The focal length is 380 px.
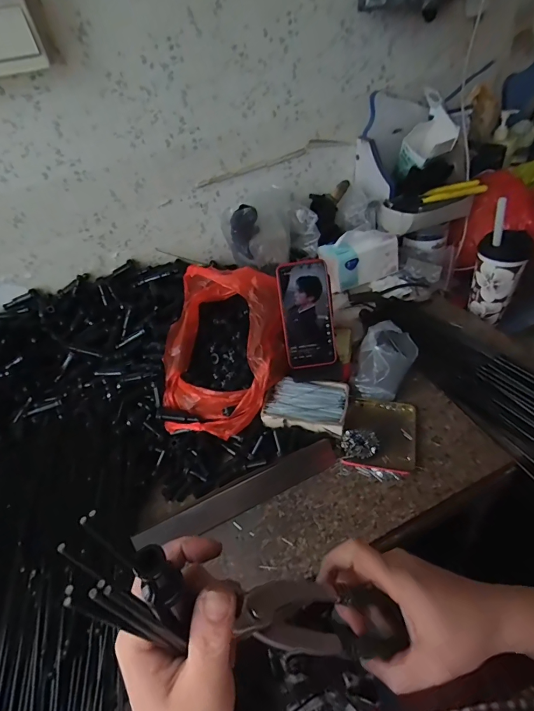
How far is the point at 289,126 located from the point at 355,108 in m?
0.154

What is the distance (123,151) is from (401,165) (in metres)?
0.612

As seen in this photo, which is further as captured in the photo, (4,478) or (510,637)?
(4,478)

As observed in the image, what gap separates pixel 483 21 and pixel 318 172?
1.571 feet

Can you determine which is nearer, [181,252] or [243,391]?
[243,391]

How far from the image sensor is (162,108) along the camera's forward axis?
67.6 centimetres

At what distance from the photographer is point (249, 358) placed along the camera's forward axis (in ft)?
1.924

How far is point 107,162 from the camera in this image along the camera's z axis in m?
0.689

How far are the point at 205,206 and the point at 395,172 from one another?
1.530 feet

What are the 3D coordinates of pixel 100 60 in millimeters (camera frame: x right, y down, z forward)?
(-266, -472, 602)

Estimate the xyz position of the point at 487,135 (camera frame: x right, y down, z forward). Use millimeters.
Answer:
(547, -546, 934)

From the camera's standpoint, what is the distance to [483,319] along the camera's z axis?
743 millimetres

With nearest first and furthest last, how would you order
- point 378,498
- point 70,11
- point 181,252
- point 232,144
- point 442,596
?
point 442,596 < point 378,498 < point 70,11 < point 232,144 < point 181,252

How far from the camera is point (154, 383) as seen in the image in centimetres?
59.7

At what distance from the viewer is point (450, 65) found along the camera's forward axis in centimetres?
82.9

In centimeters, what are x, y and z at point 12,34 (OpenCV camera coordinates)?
(-34.7, -43.8, 51.5)

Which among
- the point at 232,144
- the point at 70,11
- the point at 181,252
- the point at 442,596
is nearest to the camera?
the point at 442,596

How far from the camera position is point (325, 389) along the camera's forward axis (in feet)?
1.961

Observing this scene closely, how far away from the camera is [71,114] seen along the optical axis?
0.627m

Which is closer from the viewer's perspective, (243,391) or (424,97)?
(243,391)

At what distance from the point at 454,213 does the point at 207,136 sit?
1.789 ft

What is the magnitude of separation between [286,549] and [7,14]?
0.785m

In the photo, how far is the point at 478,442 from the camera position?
532 millimetres
